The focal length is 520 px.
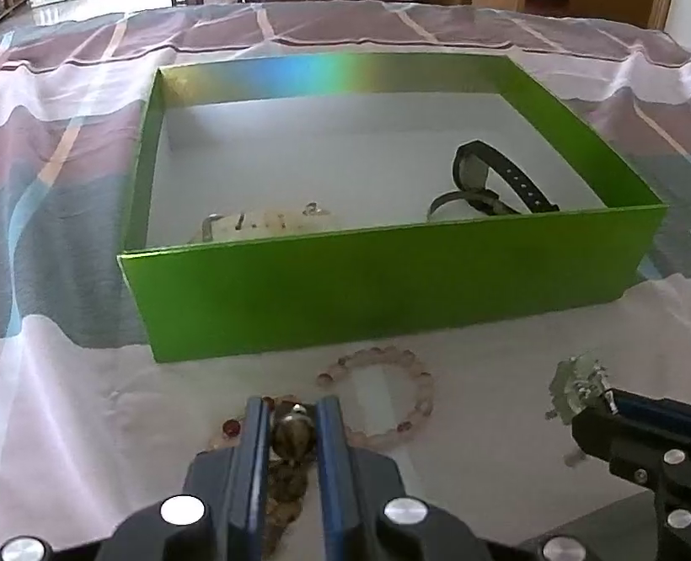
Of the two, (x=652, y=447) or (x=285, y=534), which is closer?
(x=652, y=447)

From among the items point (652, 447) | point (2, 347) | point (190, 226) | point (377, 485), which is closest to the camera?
point (377, 485)

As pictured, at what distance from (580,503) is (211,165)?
31.6 centimetres

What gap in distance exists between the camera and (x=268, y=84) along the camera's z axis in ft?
1.16

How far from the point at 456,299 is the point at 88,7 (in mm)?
4306

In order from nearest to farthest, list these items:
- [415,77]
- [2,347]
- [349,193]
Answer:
[2,347] → [349,193] → [415,77]

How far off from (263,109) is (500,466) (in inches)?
11.40

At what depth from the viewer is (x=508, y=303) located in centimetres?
26.4

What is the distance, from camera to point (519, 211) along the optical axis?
348mm

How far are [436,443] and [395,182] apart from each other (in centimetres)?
19.6

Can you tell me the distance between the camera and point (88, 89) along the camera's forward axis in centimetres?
46.7

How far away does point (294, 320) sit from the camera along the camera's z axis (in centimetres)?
23.6

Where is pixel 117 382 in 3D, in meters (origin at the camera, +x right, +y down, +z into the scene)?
(-0.109, 0.049, 0.230)

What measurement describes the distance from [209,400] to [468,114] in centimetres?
30.8

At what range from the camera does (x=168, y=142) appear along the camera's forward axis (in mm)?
358

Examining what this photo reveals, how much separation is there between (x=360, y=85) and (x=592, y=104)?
0.30 metres

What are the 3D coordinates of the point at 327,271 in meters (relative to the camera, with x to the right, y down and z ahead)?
(-0.008, -0.004, 0.218)

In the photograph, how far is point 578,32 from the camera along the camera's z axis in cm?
73.3

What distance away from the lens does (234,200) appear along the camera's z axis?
332 mm

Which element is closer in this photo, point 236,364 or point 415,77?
point 236,364

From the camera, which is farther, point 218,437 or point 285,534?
point 218,437

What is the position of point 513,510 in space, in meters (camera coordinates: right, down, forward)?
(0.074, 0.097, 0.198)

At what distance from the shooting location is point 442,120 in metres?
0.40
